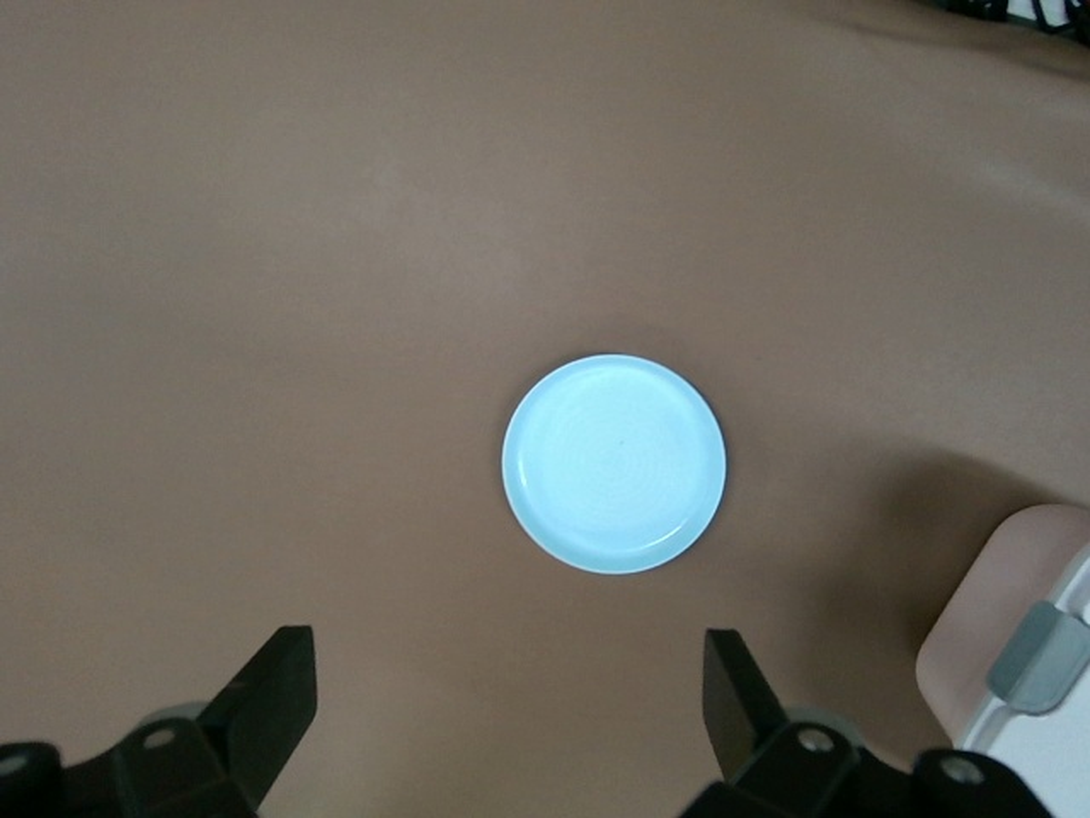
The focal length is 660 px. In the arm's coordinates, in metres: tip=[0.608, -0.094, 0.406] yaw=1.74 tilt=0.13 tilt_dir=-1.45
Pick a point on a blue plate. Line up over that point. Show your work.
Blue plate: at (615, 464)
Going straight down, the gripper lands at: (599, 450)
Error right in the picture ≈ 0.014 m
Error up in the picture ≈ -0.013 m
Picture right, in the arm's axes = (cos(yaw), sin(yaw)) = (cos(1.74), sin(1.74)) = (-0.168, 0.986)
Picture up, in the arm's axes = (-sin(yaw), cos(yaw)) = (-0.986, -0.168)
Move = error right × picture right + error up × picture up = 0.014 × (-0.168, 0.986) + (-0.013) × (-0.986, -0.168) = (0.010, 0.016) m
Target = tip + move = (0.608, -0.094) + (0.010, 0.016) = (0.618, -0.078) m
Length of the move = √(0.010² + 0.016²) = 0.019 m
Lined up before moving (within 0.02 m)? 0.019 < 0.02, so yes
